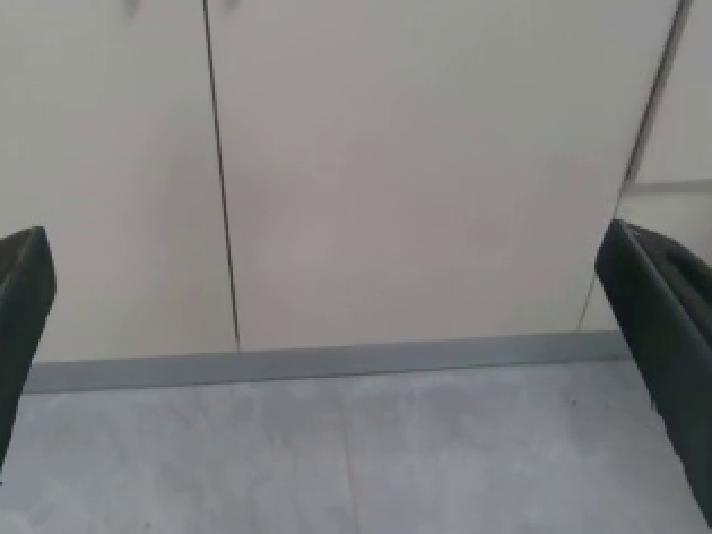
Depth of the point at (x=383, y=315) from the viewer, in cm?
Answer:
~91.0 cm
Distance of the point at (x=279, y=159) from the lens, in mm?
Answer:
~737 mm
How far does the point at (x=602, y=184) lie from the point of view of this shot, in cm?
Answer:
~81.7 cm
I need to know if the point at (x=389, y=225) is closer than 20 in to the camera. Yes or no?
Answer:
no
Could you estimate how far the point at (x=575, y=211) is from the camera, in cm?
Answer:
~83.9 cm
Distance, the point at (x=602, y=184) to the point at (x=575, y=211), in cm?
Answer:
~4.1 cm
